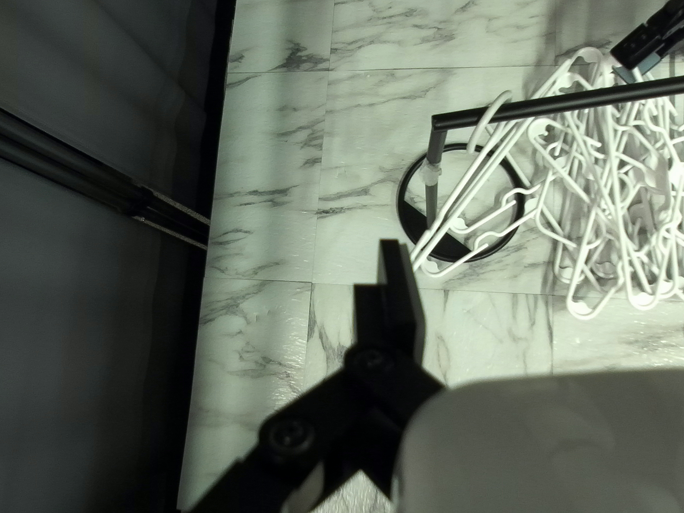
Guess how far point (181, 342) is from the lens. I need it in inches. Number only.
34.3
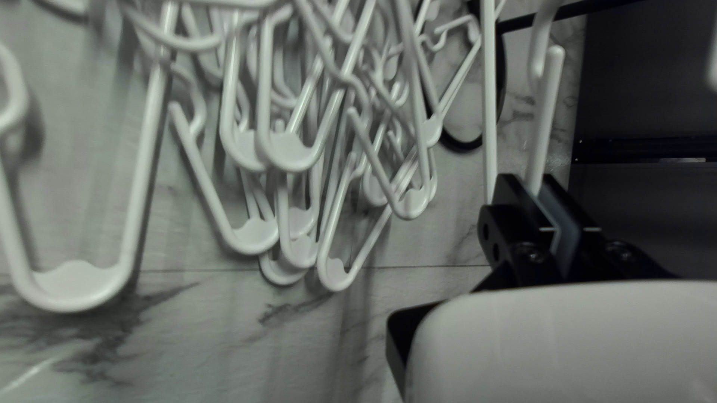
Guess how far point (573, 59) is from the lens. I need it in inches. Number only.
25.1
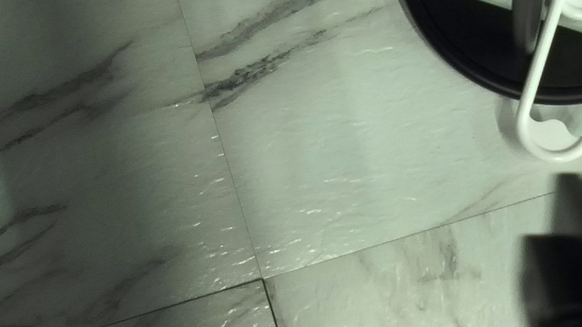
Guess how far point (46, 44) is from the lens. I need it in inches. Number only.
17.0
